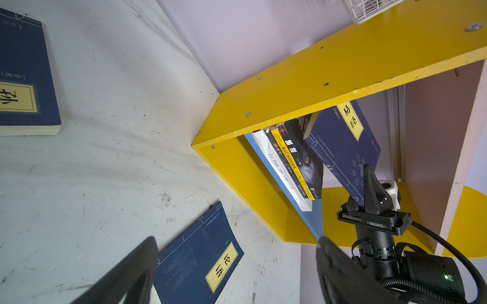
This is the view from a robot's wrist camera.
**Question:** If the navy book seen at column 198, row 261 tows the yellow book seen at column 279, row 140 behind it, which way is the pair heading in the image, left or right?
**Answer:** left

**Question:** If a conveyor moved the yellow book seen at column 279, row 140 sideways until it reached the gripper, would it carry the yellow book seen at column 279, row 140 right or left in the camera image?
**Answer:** left

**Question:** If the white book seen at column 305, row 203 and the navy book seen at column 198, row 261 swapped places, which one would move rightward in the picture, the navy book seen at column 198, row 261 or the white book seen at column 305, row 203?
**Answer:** the navy book

